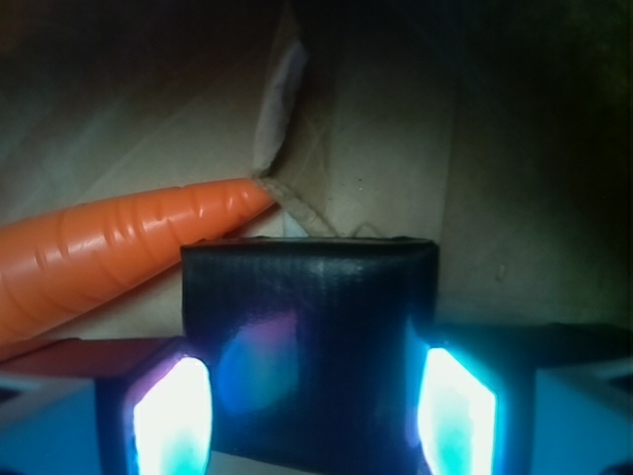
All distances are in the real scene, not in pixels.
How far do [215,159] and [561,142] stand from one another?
8.5cm

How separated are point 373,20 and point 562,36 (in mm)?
46

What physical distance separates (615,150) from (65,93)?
140mm

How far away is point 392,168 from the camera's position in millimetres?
81

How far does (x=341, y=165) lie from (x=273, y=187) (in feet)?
0.058

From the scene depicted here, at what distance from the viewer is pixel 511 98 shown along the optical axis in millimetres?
79

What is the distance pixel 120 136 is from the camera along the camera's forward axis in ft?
0.267

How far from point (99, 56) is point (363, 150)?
0.240 ft

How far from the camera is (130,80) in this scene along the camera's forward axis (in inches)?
3.19

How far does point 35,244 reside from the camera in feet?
0.215

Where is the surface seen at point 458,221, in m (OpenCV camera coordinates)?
(0.034, -0.004, 0.080)

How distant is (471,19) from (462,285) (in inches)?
2.56

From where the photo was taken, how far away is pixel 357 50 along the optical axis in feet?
0.268

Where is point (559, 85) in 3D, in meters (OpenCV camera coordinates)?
(0.059, -0.037, 0.076)

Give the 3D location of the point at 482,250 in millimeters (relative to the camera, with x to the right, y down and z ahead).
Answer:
(40, 3, 79)

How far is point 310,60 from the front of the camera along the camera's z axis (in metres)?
0.082

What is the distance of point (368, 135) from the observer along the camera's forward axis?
81 millimetres

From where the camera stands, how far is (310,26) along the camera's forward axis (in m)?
0.081
